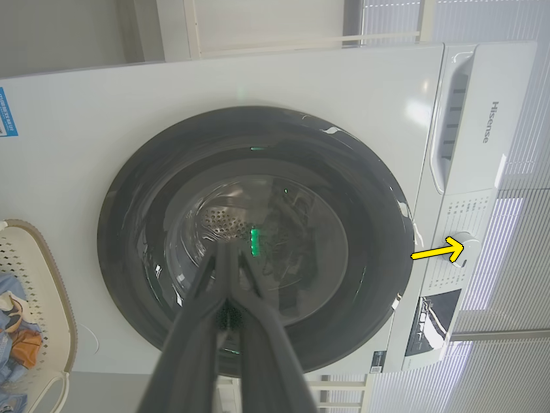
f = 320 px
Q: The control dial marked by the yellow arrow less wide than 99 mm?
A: Yes.
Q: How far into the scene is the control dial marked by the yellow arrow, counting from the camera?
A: About 461 mm.
